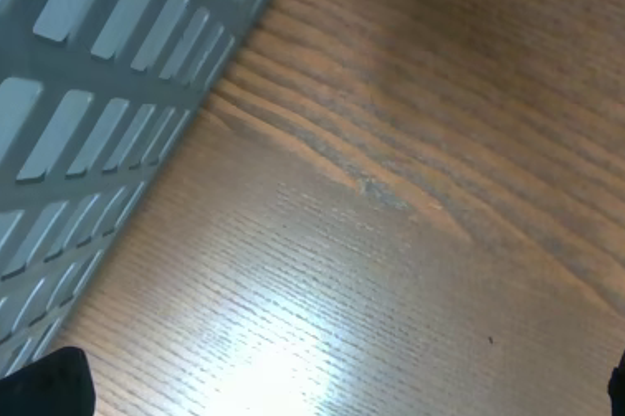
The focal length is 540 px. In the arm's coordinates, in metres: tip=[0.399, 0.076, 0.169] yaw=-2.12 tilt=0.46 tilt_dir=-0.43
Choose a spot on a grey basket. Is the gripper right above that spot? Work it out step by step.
Grey basket: at (35, 15)
Where the gripper would land: (364, 256)
Gap right in the picture: about -0.060 m
Gap up in the picture: about 0.068 m
Picture right, in the arm's axes = (cos(yaw), sin(yaw)) = (cos(-2.12), sin(-2.12)) = (-0.522, -0.853)
Picture up, in the arm's axes = (-sin(yaw), cos(yaw)) = (0.853, -0.522)
Move = gap right * picture right + gap up * picture up = -0.060 * (-0.522, -0.853) + 0.068 * (0.853, -0.522) = (0.089, 0.016) m
New position = tip + move = (0.399, 0.076) + (0.089, 0.016) = (0.488, 0.092) m
Distance to move = sqrt(0.089^2 + 0.016^2) = 0.090 m
Lined up (within 0.02 m)? 0.090 >= 0.02, so no
